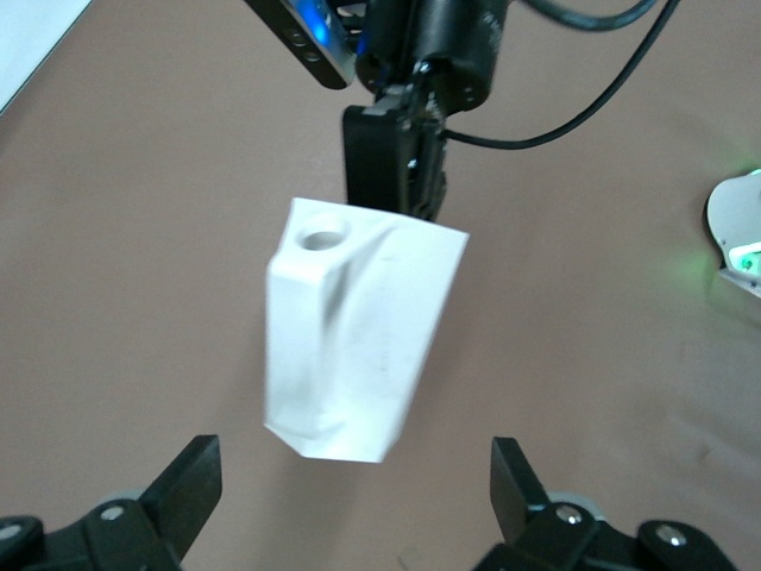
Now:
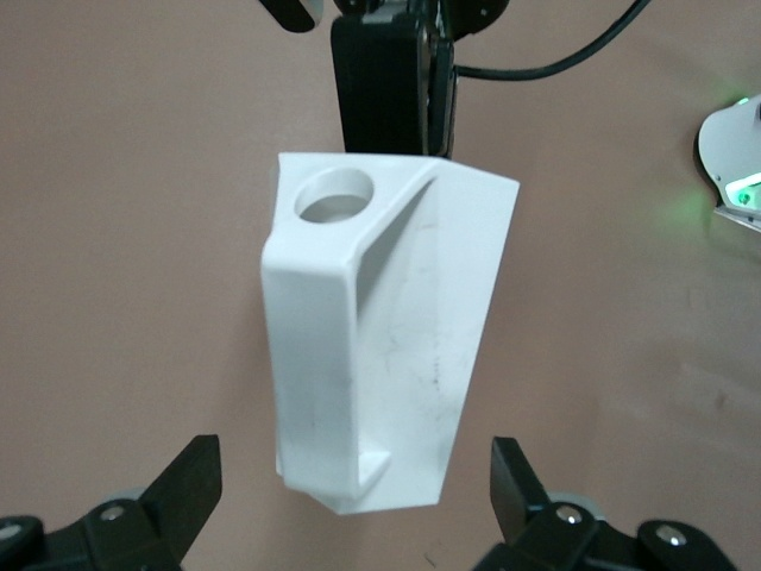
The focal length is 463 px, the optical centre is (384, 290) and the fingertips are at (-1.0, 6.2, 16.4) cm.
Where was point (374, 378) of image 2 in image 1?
[338, 362]
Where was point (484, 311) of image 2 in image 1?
[429, 324]
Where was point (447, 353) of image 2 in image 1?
[396, 350]
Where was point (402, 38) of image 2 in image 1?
[389, 128]
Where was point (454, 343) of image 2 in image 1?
[402, 344]
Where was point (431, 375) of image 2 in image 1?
[382, 364]
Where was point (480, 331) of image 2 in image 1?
[424, 339]
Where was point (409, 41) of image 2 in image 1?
[393, 130]
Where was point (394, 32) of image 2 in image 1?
[383, 123]
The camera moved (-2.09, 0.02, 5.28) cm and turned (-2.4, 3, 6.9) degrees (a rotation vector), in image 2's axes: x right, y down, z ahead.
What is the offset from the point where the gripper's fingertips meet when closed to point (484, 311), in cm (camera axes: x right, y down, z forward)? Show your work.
In image 1: (429, 324)
Lens distortion: small
Corrected for the turn = (429, 324) rotated by (2.4, -3, -6.9) degrees = (407, 300)
Disparity in x = 407 - 484 = -77 px
Pixels from centre = 407 - 384 = 23 px
Depth = (focal length * move right - pixels from centre * move ahead) / disparity = (463 * (-2.09) - 23 * 5.28) / (-77) = (-967.67 - 121.44) / (-77) = -1089.11 / (-77) = 14.1 cm
Right of the camera = (x - centre x) * depth / focal length = (484 - 384) * 14.1 / 463 = 3.0 cm
Down from the camera = (y - centre y) * depth / focal length = (311 - 290) * 14.1 / 463 = 0.6 cm
From the fingertips = (right, down, depth) - fingertips = (3.0, 0.6, 14.1) - (-1.0, 6.2, 16.4) = (4.0, -5.6, -2.3) cm
If I closed now, would that point be between the fingertips? no
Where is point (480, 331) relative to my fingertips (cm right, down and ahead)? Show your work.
In image 1: (424, 339)
Lens distortion: small
Corrected for the turn = (424, 339) rotated by (2.4, -3, -6.9) degrees = (404, 316)
Disparity in x = 404 - 480 = -76 px
Pixels from centre = 404 - 384 = 20 px
Depth = (focal length * move right - pixels from centre * move ahead) / disparity = (463 * (-2.09) - 20 * 5.28) / (-76) = (-967.67 - 105.6) / (-76) = -1073.27 / (-76) = 14.1 cm
Right of the camera = (x - centre x) * depth / focal length = (480 - 384) * 14.1 / 463 = 2.9 cm
Down from the camera = (y - centre y) * depth / focal length = (331 - 290) * 14.1 / 463 = 1.2 cm
From the fingertips = (right, down, depth) - fingertips = (2.9, 1.2, 14.1) - (-1.0, 6.2, 16.4) = (3.9, -5.0, -2.3) cm
If I closed now, would that point be between the fingertips? no
